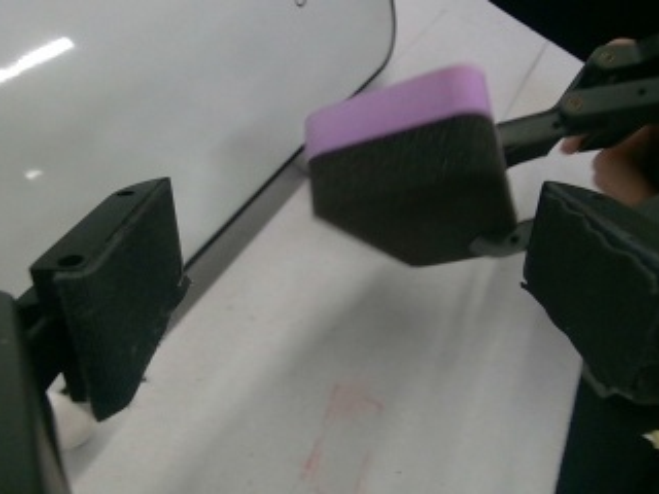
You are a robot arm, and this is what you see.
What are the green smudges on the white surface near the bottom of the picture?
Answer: The smudges are red, not green.
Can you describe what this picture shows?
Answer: A gripper's dark jaws frame a white surface where a second gripper holds a black and purple block that looks like a whiteboard eraser, next to a glossy white board with a dark edge.
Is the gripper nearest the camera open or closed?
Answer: Open
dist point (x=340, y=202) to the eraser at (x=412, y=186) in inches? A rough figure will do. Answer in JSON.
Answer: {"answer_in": 1}
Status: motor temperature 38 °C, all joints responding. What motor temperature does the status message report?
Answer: 38 °C
